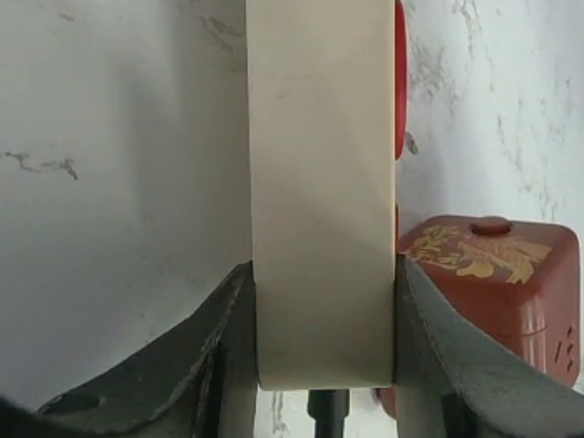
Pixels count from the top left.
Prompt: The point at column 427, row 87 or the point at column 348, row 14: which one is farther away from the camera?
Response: point at column 427, row 87

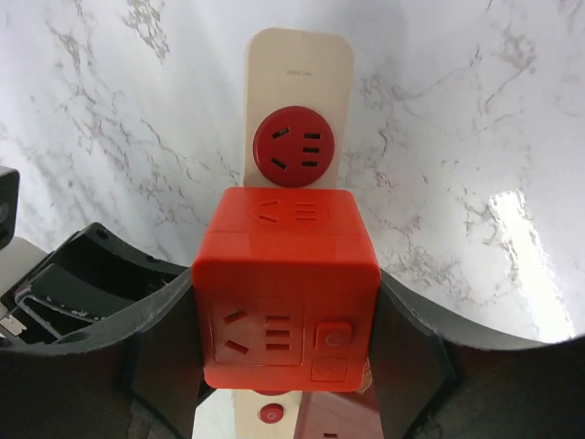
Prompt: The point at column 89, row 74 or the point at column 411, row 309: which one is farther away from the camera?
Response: point at column 89, row 74

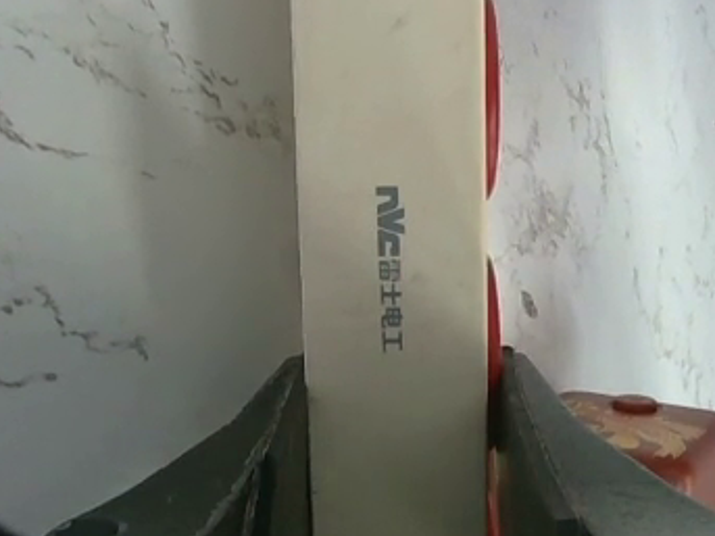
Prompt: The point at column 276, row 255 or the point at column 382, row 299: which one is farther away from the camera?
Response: point at column 276, row 255

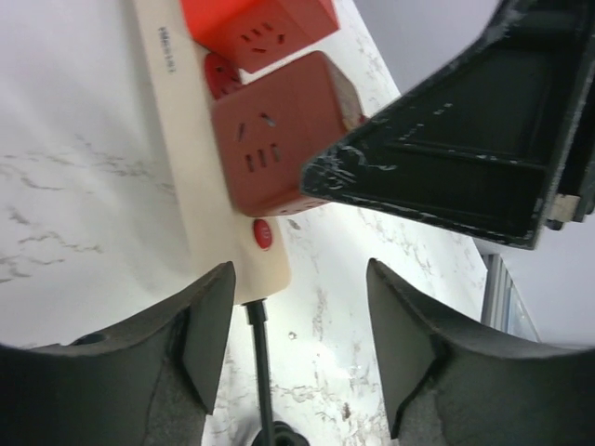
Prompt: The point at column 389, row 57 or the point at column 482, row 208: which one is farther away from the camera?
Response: point at column 389, row 57

